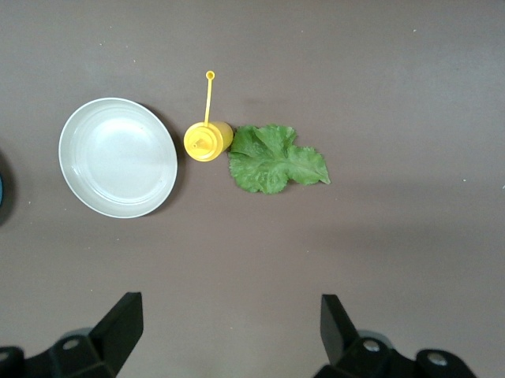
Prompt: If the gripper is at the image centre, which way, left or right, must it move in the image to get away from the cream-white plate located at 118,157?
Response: right

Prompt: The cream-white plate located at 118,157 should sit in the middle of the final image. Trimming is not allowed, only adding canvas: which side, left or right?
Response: left

